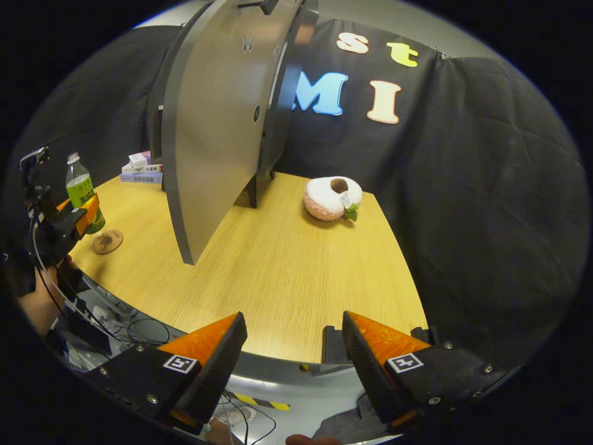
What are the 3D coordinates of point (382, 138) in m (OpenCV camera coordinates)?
(0.411, -0.462, 0.805)

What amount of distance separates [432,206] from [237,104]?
83.2 cm

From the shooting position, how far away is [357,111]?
766 mm

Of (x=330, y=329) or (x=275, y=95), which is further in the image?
(x=275, y=95)

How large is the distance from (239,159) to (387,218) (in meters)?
0.885

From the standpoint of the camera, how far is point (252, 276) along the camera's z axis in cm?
35.6

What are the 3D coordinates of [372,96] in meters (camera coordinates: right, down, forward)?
(0.372, -0.696, 0.720)

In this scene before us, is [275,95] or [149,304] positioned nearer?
[149,304]

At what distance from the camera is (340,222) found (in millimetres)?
578

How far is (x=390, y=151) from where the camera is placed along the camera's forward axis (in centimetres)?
83.0

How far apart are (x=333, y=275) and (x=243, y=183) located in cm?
28.7

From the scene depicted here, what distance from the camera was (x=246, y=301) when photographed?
30.6 centimetres

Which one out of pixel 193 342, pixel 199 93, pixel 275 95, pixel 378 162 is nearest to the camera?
pixel 193 342

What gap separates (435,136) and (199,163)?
96.4 centimetres

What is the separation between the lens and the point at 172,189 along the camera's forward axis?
15.5 cm

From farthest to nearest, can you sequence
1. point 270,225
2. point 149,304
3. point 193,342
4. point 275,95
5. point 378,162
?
1. point 378,162
2. point 270,225
3. point 275,95
4. point 149,304
5. point 193,342

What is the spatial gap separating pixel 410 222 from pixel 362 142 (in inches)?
19.07

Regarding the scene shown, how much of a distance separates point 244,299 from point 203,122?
1.001 ft

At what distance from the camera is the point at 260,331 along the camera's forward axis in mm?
262

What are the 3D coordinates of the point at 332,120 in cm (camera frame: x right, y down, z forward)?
(16.7, -54.0, 80.0)

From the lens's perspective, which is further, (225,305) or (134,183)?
(134,183)

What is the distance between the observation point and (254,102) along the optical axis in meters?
0.281

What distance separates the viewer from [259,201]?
585mm
